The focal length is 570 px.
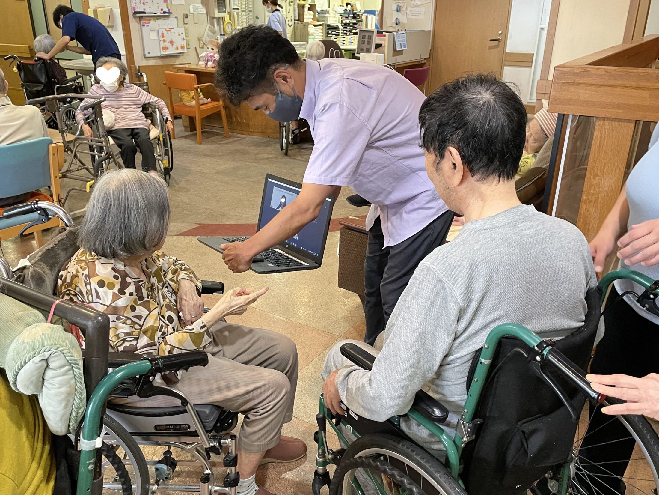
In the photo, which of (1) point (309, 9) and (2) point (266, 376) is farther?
(1) point (309, 9)

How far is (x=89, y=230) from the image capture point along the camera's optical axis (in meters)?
1.45

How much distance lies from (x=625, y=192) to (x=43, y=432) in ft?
4.85

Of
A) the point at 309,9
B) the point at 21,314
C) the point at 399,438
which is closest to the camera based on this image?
the point at 21,314

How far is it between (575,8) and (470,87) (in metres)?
3.56

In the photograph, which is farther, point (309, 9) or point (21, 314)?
point (309, 9)

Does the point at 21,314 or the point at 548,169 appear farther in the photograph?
the point at 548,169

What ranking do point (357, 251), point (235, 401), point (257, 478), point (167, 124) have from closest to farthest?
point (235, 401), point (257, 478), point (357, 251), point (167, 124)

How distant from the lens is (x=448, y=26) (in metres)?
7.90

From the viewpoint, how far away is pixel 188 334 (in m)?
1.46

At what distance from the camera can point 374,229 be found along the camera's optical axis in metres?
2.09

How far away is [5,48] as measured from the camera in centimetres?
839

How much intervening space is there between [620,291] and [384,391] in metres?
0.79

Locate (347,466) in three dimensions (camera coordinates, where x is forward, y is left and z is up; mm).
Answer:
(1310, -42, -511)

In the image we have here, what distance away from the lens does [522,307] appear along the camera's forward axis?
3.53 ft

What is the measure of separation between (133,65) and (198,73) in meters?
0.96

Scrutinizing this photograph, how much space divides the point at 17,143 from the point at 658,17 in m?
5.36

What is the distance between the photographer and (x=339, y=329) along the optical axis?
2846 millimetres

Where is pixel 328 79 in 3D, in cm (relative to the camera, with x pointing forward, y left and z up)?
(172, 0, 51)

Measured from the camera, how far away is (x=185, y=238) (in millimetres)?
3989

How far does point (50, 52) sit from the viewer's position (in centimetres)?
608

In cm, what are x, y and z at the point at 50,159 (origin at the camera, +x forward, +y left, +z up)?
(312, 155, 49)

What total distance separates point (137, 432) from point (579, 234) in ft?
3.85
